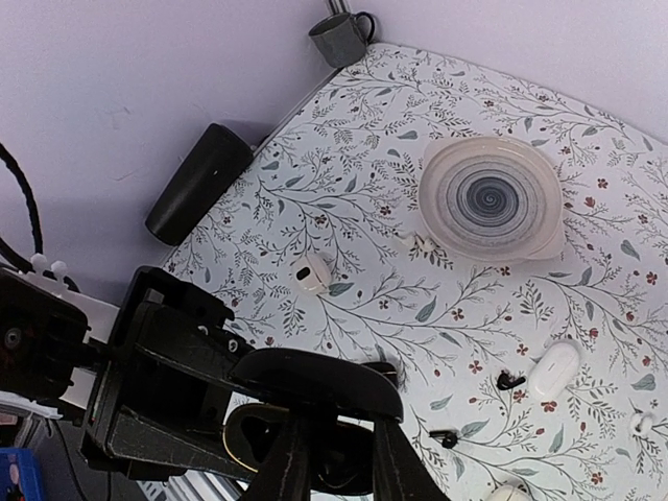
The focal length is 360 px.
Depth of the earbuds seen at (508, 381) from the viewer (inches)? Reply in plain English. Depth: 12.5 in.
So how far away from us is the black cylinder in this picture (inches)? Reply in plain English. Approximately 21.1 in.
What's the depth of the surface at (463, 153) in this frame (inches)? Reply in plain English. It's roughly 17.6 in from the lens.
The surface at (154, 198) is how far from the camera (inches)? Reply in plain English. Depth: 22.0 in.
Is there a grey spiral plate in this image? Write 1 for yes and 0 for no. 1
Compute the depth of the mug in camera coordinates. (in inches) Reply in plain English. 23.1 in.
